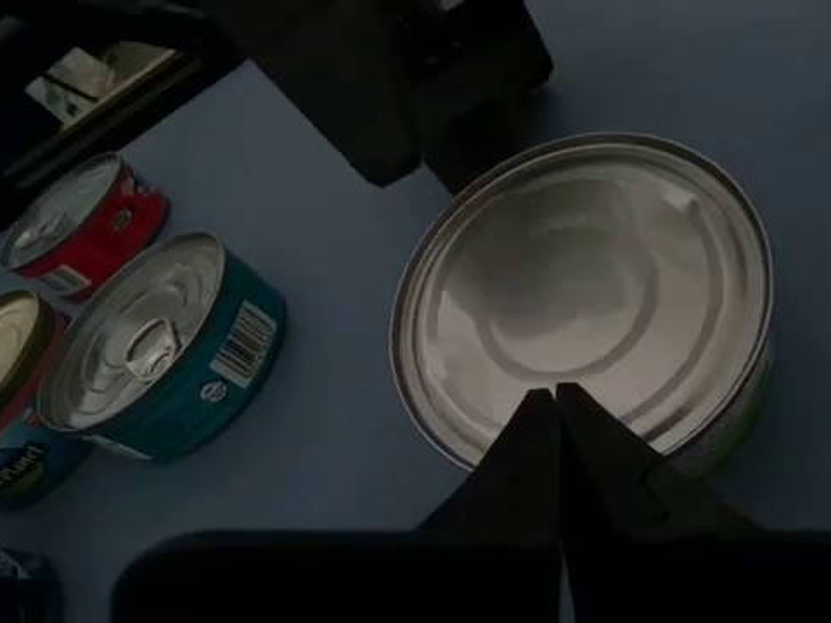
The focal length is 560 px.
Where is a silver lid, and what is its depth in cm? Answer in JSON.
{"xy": [587, 279], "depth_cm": 12.3}
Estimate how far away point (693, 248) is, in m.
0.12
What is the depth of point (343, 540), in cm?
3.5
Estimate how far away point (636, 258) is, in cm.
12.0
